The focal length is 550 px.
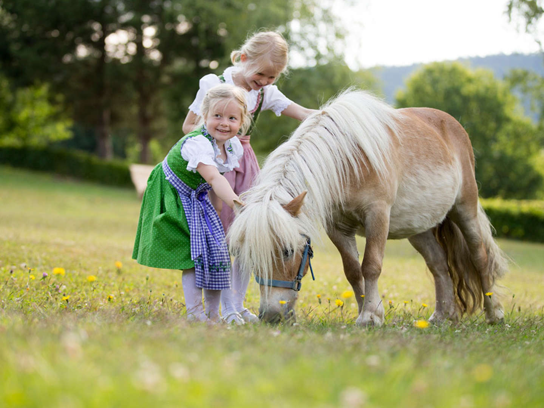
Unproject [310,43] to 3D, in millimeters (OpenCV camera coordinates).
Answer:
(2225, -9217, 31766)

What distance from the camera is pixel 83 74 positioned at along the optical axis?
35.8m

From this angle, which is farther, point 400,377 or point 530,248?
point 530,248

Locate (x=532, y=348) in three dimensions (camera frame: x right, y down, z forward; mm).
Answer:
(1535, 852, 3258)

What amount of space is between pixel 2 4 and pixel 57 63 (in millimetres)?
4728

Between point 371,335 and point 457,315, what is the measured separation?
2.97 meters

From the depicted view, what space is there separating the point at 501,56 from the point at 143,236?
40518mm

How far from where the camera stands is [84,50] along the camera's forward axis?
35.8m

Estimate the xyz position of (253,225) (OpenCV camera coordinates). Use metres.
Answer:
(-0.12, 0.14, 3.60)

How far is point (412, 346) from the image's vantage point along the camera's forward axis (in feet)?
8.84

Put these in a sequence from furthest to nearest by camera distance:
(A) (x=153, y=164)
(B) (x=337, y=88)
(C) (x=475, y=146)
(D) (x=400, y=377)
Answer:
1. (C) (x=475, y=146)
2. (A) (x=153, y=164)
3. (B) (x=337, y=88)
4. (D) (x=400, y=377)

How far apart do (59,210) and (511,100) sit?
147ft

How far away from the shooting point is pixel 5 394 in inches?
59.1

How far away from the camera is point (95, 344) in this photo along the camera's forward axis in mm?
2062

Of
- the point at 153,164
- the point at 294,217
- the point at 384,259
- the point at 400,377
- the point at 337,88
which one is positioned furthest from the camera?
the point at 153,164

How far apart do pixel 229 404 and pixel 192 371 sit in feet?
0.91

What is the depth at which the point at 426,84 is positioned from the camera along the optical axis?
5419 centimetres

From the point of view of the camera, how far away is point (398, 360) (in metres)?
2.17

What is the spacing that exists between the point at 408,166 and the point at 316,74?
2760cm

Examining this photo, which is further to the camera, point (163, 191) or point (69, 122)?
point (69, 122)

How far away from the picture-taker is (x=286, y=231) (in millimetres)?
3613

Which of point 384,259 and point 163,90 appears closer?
point 384,259

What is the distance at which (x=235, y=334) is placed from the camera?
278 cm
